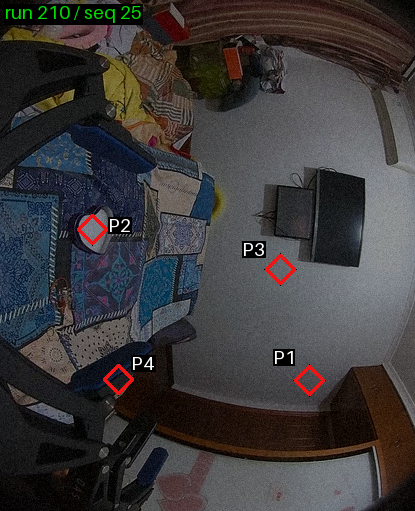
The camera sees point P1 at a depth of 1.60 meters.
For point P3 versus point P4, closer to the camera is point P4.
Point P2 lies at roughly 0.35 meters from the camera.
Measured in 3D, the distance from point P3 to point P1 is 1.29 meters.
